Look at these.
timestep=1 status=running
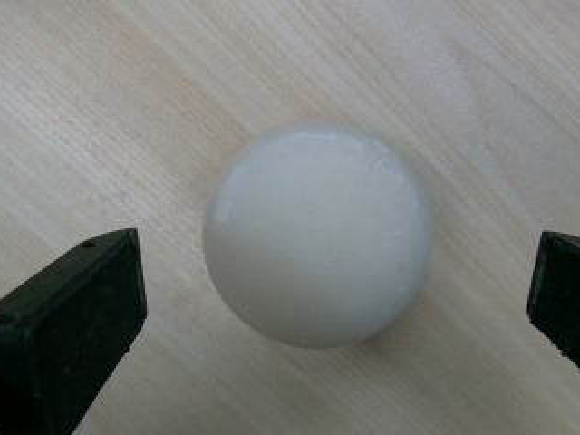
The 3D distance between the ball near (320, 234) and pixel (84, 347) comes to 2.5 inches.
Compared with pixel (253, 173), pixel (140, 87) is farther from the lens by 1.1 inches.
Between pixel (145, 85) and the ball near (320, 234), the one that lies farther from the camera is pixel (145, 85).
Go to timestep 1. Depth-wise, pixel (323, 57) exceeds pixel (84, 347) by 2.6 inches.
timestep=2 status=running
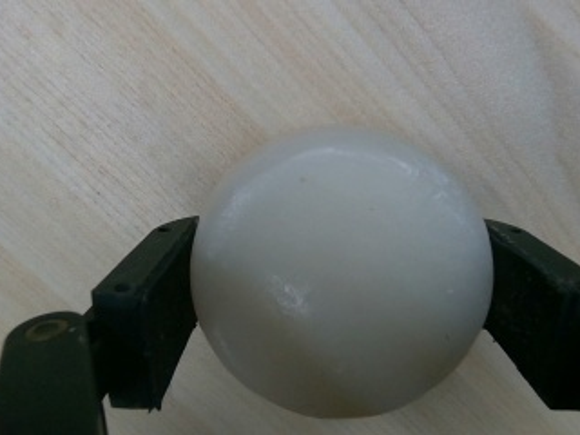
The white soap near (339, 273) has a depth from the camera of 3.0 inches.
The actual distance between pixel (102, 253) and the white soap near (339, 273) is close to 3.1 inches.
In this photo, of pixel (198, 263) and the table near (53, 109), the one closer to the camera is pixel (198, 263).
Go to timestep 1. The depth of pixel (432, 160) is 5.4 inches.
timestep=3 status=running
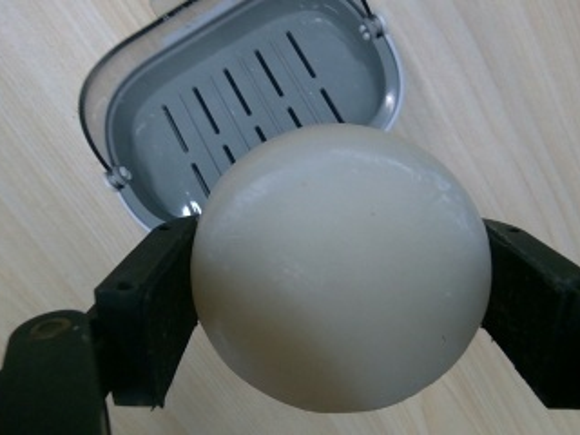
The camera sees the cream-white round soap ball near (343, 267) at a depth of 3.0 inches.
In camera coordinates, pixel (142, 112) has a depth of 7.2 inches.
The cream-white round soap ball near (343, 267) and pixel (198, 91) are 5.3 inches apart.
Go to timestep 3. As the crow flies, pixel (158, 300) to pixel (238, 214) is 0.8 inches.
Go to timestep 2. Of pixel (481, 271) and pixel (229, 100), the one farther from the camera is pixel (229, 100).
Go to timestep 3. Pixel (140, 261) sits 2.9 inches from the camera.
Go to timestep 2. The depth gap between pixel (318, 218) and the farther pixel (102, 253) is 1.8 inches.
